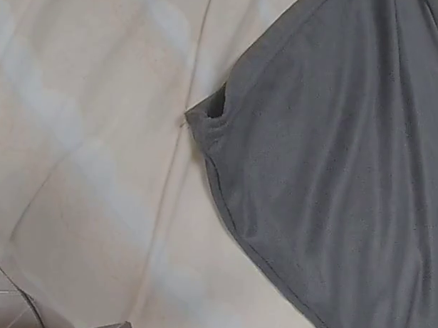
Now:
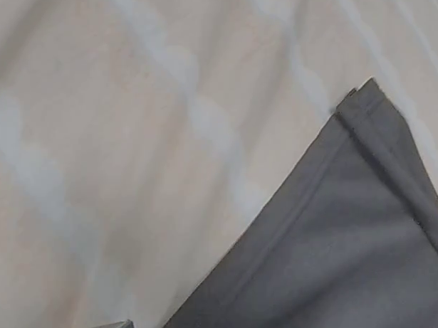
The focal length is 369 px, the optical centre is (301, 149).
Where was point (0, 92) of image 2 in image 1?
out of view
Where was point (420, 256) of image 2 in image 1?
[401, 23]
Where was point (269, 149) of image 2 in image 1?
out of view
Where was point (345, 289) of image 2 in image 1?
[359, 15]
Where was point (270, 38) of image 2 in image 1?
out of view
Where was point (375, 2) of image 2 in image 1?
out of view
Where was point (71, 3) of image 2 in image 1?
out of view
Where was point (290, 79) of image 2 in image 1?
out of view
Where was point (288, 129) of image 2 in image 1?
out of view
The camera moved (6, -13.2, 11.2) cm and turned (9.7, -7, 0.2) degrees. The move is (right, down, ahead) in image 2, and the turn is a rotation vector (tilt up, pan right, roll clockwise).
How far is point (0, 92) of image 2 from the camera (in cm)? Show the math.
Match in image 1: out of view, so can't triangulate
Estimated depth ≈ 11.3 cm
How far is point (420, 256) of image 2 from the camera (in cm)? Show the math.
Match in image 1: (401, 23)
Lens distortion: too large to triangulate
Estimated depth ≈ 22.5 cm
